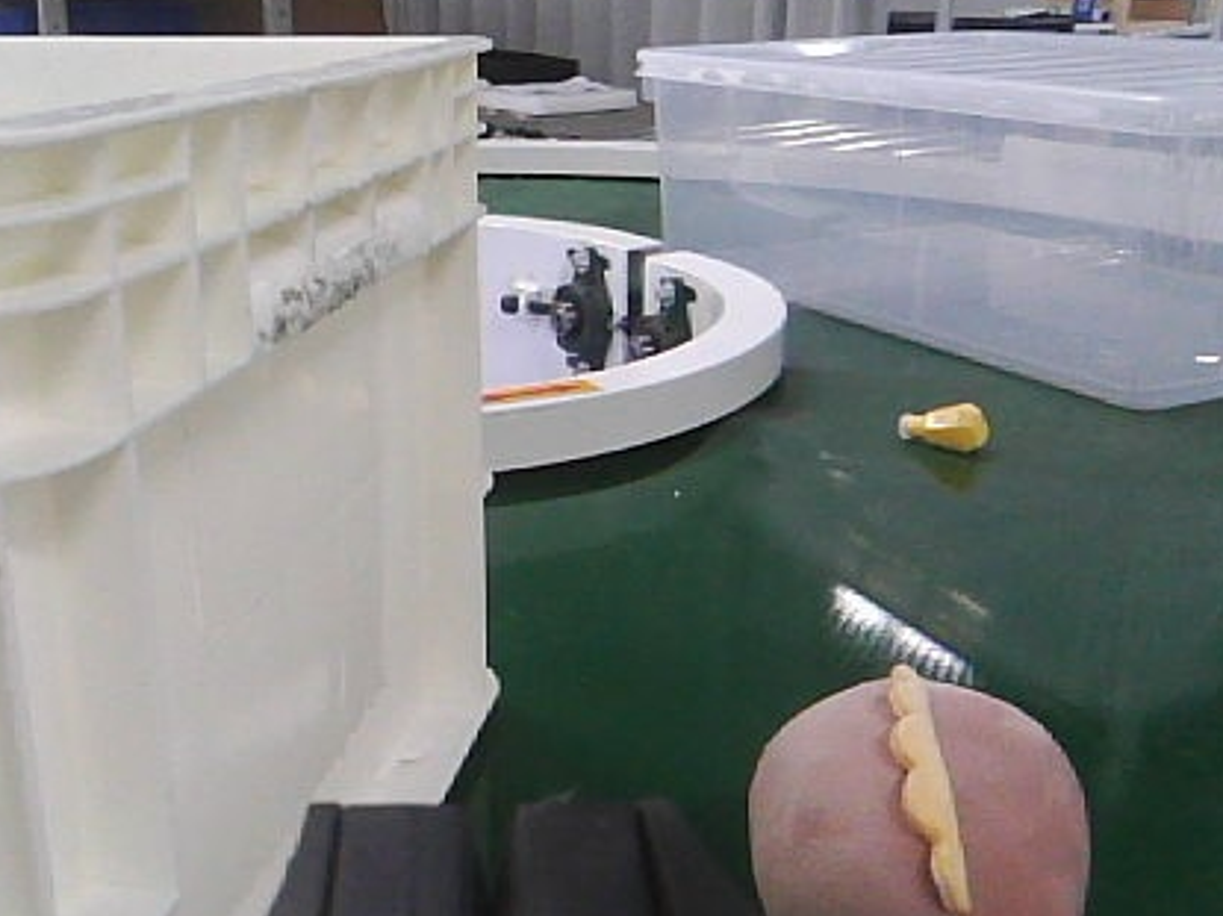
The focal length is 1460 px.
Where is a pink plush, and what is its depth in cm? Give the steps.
Pixel: (844, 879)
Opposite edges: (752, 851), (1088, 851)
Size in the image = 1088 - 752 = 336 px
Actual size ≈ 7.3 cm
Depth = focal length · actual size / size in the image = 1460 · 7.3 / 336 = 31.7 cm
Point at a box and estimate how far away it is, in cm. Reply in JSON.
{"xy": [10, 390], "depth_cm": 22.5}
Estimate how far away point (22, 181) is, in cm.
21.9
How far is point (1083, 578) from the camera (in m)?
0.610
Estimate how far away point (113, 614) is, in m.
0.249
